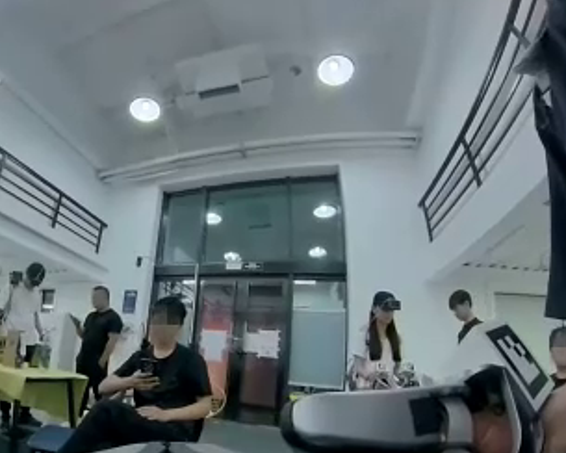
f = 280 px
At which pixel can you see a yellow-green table, and how far away, in meters?
Answer: (28, 377), 1.0 metres
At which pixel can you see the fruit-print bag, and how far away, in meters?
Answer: Not in the image.
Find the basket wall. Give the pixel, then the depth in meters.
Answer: Not in frame.
